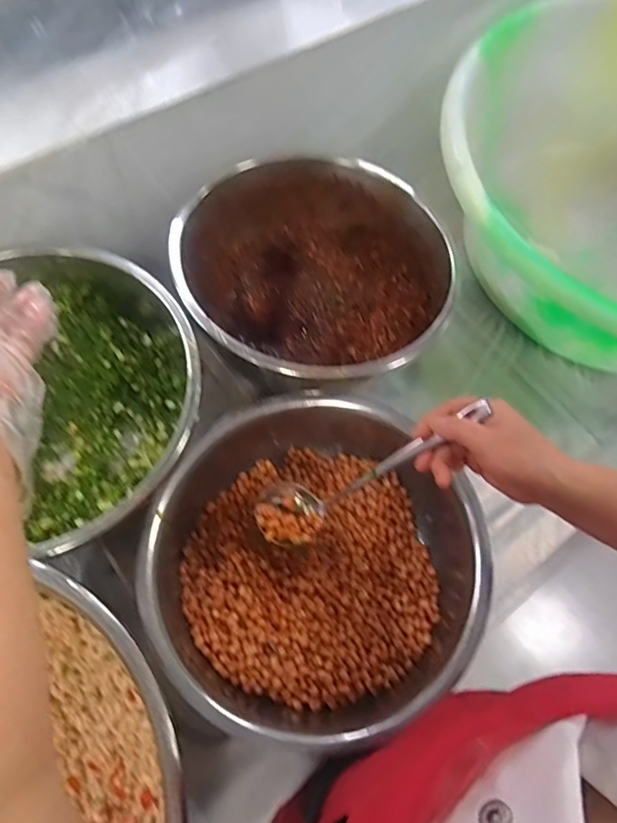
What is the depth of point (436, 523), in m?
0.52
